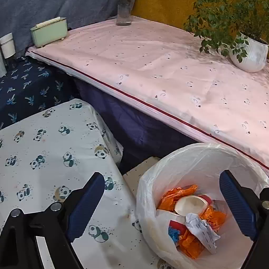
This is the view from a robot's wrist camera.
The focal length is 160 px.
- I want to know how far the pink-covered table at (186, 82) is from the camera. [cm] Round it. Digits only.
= 40
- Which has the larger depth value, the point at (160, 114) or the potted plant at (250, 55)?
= potted plant at (250, 55)
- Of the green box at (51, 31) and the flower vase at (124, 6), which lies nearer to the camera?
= green box
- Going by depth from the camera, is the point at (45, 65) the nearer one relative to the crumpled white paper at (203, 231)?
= No
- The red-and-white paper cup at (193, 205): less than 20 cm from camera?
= No
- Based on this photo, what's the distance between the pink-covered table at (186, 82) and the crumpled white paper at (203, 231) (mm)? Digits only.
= 383
